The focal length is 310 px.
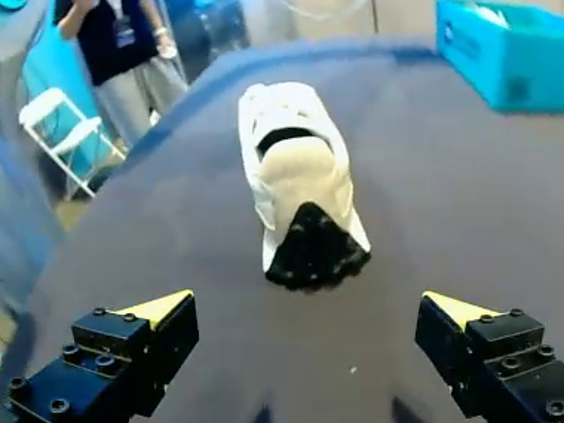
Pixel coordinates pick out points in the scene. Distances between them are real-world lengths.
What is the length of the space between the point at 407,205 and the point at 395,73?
391 millimetres

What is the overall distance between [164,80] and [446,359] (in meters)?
1.474

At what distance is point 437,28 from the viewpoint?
1.949 ft

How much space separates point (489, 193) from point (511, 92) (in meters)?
0.225

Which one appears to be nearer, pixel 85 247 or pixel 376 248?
pixel 376 248

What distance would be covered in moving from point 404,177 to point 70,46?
2.747m

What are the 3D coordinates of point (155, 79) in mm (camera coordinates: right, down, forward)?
(-590, -583, 1247)

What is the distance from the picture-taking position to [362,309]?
23.3 cm

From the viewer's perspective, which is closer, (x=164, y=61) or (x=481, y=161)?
(x=481, y=161)

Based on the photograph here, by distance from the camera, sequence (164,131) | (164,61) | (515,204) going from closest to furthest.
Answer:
1. (515,204)
2. (164,131)
3. (164,61)

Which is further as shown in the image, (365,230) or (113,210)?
(113,210)

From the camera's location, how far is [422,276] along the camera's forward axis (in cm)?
23.9

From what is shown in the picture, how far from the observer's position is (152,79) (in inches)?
48.90

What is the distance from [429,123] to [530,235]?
231 mm

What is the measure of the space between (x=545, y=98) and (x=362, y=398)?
0.513 m

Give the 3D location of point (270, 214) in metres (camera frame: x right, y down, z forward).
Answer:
(-0.008, 0.002, 0.227)

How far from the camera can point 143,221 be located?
1.213 ft

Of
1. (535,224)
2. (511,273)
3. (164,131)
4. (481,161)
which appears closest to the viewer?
(511,273)

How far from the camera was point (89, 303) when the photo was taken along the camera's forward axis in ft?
0.932

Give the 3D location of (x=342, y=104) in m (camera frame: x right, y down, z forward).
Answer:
(0.099, -0.178, 0.493)

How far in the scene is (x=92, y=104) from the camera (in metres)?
2.196

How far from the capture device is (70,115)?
1.931 m

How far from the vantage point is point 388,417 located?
0.166 m
